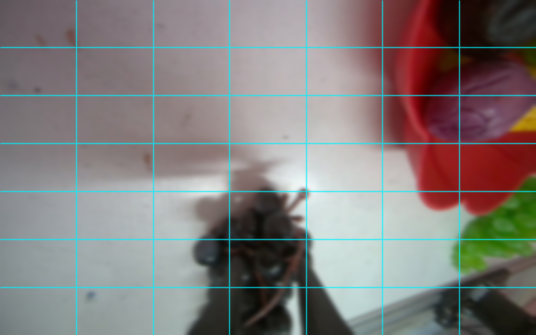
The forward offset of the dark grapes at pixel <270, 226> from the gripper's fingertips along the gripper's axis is 1.8 centimetres.
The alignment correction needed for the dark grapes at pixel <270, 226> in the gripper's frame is 0.1 centimetres to the right and 1.1 centimetres up.
